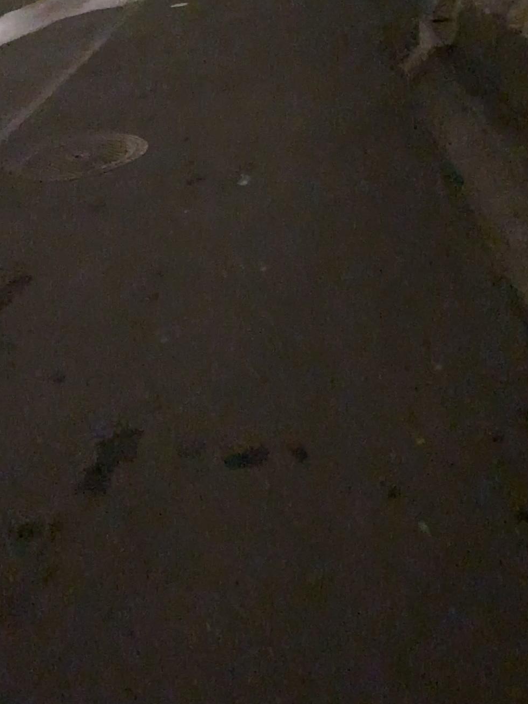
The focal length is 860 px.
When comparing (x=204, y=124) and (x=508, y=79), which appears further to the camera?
(x=204, y=124)

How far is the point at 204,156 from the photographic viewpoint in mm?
4215

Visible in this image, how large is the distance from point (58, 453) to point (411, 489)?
0.91m

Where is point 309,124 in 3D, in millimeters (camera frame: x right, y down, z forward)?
(238, -1188, 4418)

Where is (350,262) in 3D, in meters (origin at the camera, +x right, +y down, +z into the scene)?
(0.31, -0.32, 3.02)

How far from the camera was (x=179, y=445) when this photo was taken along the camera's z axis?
222cm

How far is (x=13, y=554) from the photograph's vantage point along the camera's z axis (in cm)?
198

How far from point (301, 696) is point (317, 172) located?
8.72ft

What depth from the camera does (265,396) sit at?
2366 mm

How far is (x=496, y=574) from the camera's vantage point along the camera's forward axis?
1.72 metres

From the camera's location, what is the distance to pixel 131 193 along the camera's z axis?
12.7ft

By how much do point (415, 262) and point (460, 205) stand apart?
1.37 ft

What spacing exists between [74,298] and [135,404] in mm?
759

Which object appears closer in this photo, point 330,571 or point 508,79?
point 330,571

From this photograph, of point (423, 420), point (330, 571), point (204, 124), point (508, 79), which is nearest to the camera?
point (330, 571)

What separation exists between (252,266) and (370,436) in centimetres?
113

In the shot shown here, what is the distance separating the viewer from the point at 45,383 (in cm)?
257

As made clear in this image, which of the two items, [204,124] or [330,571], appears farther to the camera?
[204,124]

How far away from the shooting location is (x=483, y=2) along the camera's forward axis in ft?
11.4

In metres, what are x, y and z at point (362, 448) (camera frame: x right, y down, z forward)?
(0.24, 0.23, 2.10)

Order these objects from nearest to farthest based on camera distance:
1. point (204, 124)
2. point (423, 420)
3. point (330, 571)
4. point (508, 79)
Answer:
point (330, 571), point (423, 420), point (508, 79), point (204, 124)

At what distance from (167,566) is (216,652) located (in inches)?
10.2

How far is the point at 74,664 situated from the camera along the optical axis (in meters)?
1.69
